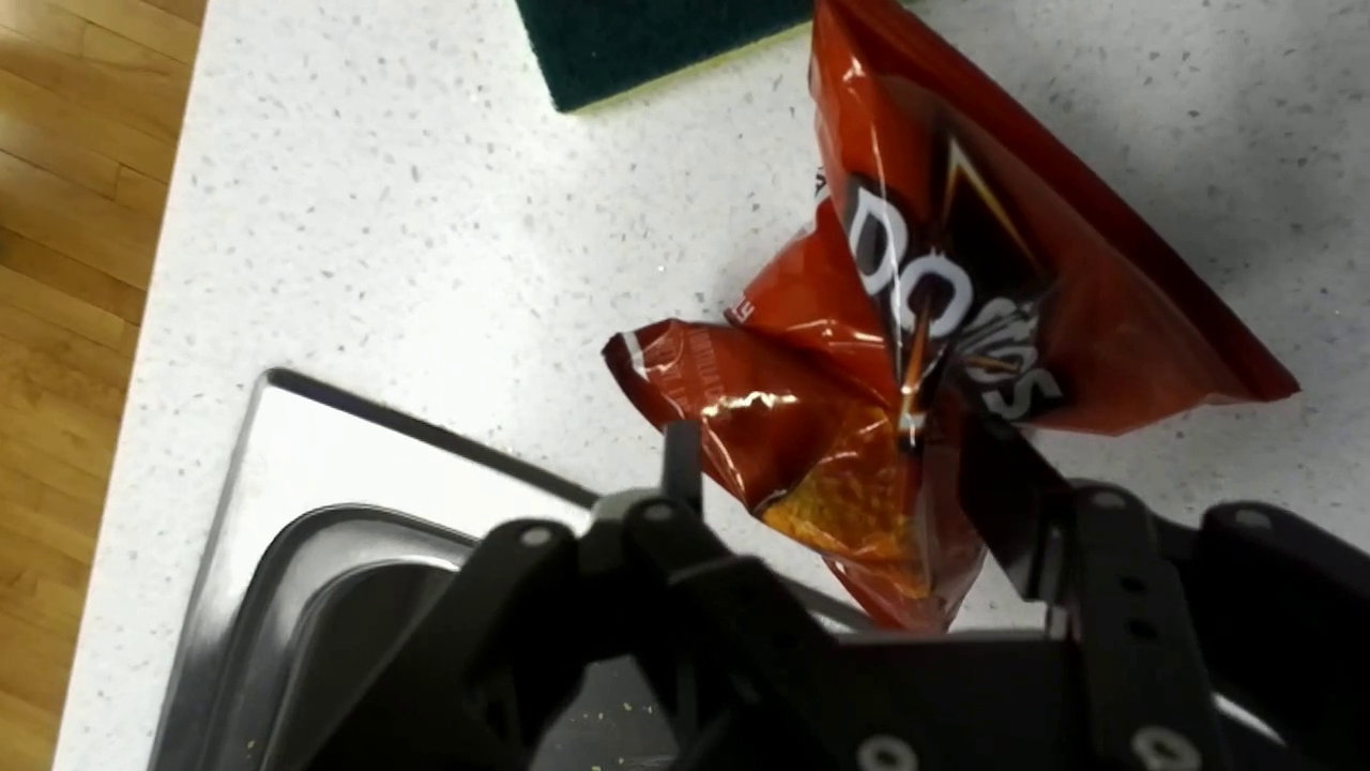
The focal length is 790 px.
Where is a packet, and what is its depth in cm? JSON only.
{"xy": [977, 269], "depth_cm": 15.1}
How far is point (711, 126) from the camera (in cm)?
22.2
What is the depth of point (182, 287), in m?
0.253
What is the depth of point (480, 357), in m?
0.249
